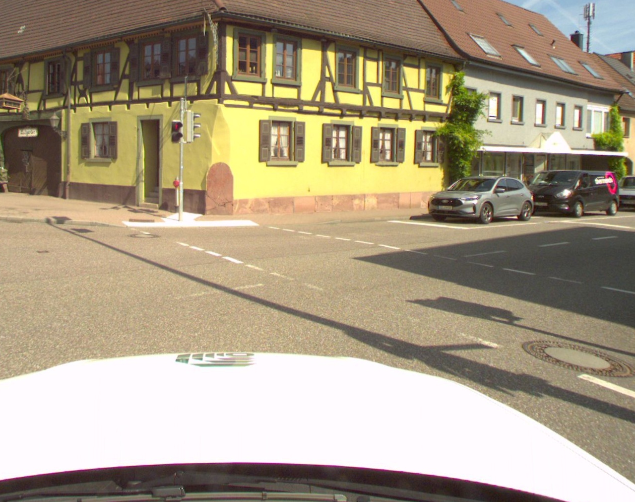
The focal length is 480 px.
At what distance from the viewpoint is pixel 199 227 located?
43.6ft

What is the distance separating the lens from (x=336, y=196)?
61.2ft

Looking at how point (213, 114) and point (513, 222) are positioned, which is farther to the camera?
point (513, 222)

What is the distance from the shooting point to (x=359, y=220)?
660 inches

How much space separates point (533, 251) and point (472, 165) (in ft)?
41.2

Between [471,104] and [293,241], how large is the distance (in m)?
15.0

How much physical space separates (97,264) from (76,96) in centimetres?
1336

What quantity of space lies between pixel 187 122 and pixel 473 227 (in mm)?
9431

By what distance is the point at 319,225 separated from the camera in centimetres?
1495

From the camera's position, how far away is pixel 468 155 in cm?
2314

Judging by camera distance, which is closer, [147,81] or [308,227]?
[308,227]

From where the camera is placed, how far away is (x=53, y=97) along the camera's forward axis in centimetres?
1767

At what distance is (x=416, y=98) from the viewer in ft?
66.5

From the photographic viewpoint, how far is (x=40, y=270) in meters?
6.41

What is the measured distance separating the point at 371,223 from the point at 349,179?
324 cm

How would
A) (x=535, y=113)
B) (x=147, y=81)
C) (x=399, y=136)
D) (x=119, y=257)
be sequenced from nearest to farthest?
(x=119, y=257) < (x=147, y=81) < (x=399, y=136) < (x=535, y=113)

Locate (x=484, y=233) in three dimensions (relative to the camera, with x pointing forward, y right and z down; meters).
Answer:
(14.44, 4.28, -0.58)

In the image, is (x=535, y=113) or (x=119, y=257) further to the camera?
(x=535, y=113)

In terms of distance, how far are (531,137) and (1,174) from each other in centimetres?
2674

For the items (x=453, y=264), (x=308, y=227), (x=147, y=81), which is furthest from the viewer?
(x=147, y=81)

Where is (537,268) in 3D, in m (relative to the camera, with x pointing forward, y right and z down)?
(9.39, 3.56, 0.20)

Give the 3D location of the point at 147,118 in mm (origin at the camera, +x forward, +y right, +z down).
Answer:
(15873, -6067, -4572)

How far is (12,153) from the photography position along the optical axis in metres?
20.8
